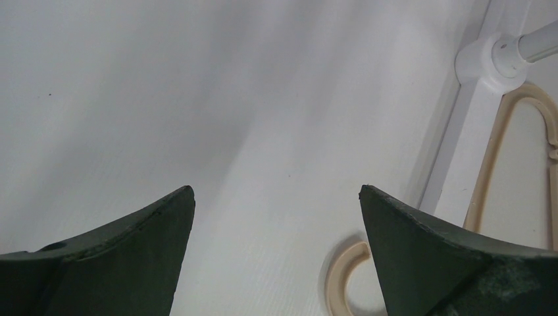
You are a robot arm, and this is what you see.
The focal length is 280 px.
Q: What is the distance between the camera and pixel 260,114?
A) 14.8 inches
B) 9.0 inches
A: B) 9.0 inches
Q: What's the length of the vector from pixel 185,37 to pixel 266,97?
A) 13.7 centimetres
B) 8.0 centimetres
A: B) 8.0 centimetres
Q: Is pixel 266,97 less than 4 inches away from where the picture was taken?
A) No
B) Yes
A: A) No
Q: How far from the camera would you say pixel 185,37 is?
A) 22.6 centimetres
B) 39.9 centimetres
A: A) 22.6 centimetres
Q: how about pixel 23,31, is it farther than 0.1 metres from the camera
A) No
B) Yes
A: B) Yes
